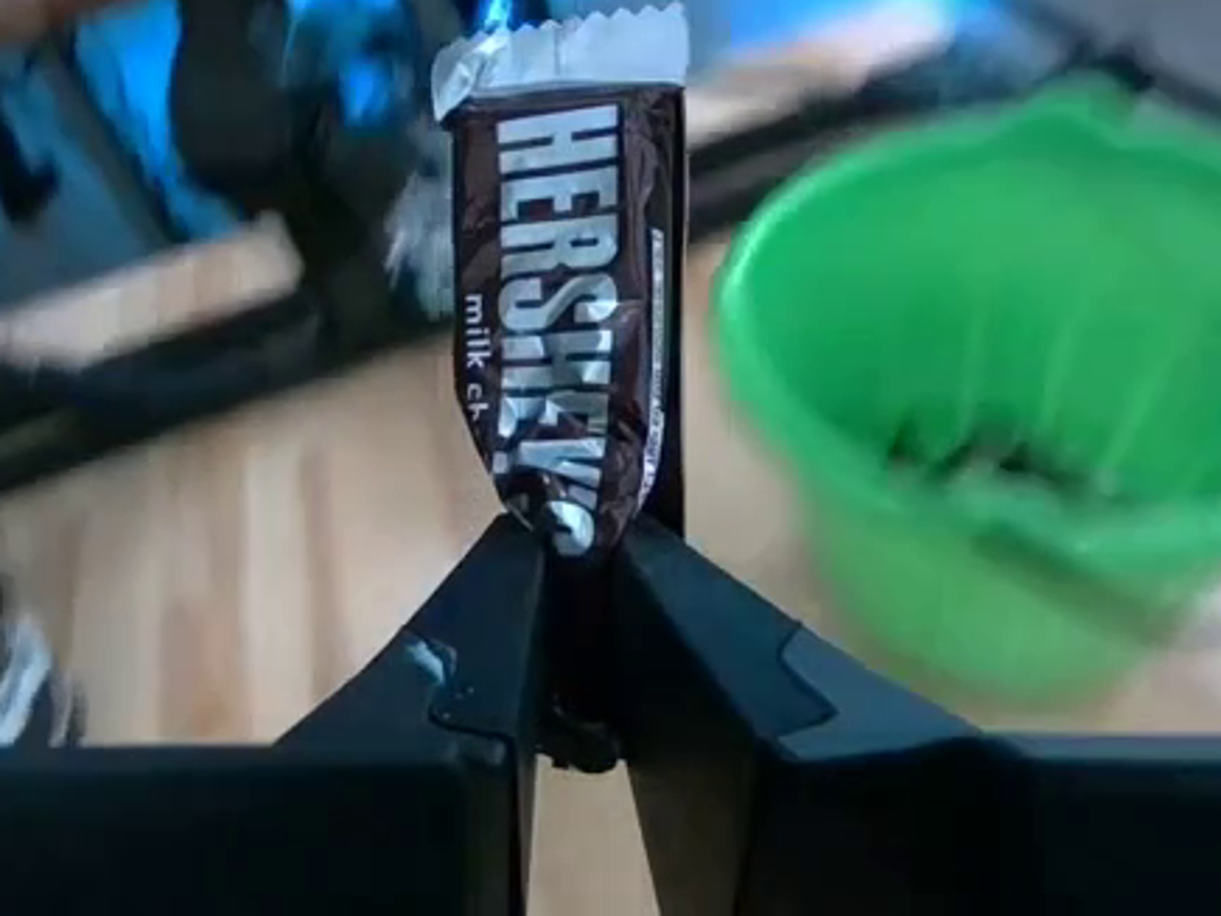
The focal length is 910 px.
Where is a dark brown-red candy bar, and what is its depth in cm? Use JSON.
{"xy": [558, 91], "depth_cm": 9.9}
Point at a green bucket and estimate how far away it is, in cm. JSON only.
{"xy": [1057, 312], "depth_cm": 31.4}
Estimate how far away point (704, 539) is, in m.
0.366
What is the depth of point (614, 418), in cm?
9.7
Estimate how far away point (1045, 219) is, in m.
0.299
